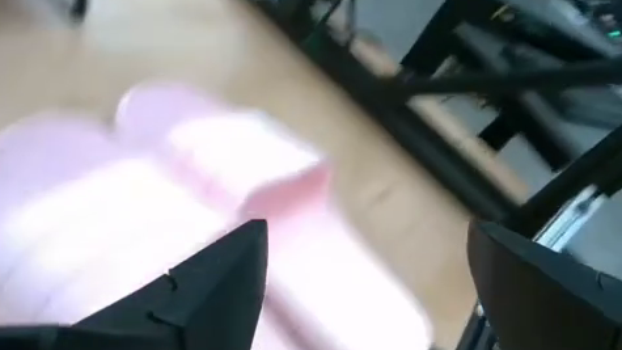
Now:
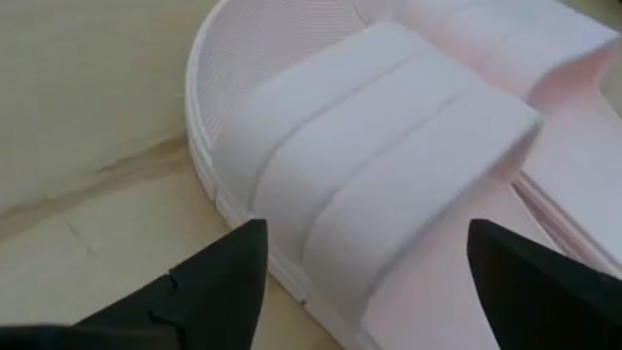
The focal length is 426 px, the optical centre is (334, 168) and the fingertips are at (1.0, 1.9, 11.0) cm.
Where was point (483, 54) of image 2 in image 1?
[209, 182]
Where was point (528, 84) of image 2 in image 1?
[237, 202]
